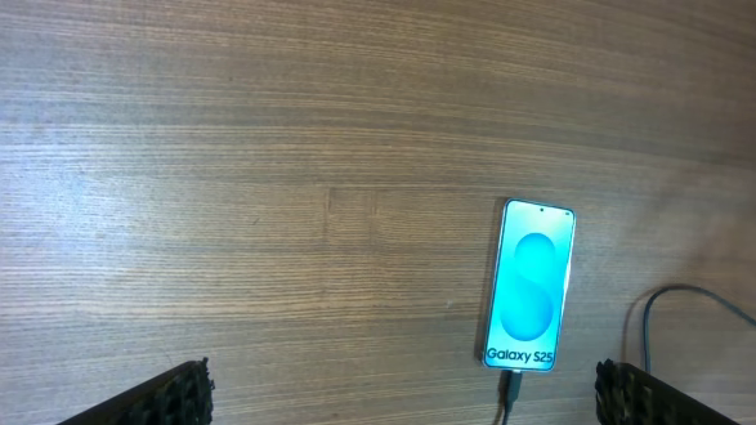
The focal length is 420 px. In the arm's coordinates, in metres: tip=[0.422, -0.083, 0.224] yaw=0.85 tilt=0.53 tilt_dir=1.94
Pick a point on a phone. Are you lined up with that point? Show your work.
Phone: at (531, 277)
Spot straight below the gripper: (331, 277)
Gap right in the picture ≈ 0.170 m
Gap up in the picture ≈ -0.002 m
Picture right, in the arm's axes = (cos(yaw), sin(yaw)) = (cos(0.85), sin(0.85)) = (0.660, 0.751)
Picture up, in the arm's axes = (-sin(yaw), cos(yaw)) = (-0.751, 0.660)
Move = gap right * picture right + gap up * picture up = 0.170 * (0.660, 0.751) + (-0.002) * (-0.751, 0.660) = (0.114, 0.126) m
Goal = tip + move = (0.422, -0.083) + (0.114, 0.126) = (0.536, 0.043) m
Distance to move = sqrt(0.114^2 + 0.126^2) = 0.170 m
Lined up (within 0.02 m)? 0.170 >= 0.02, so no
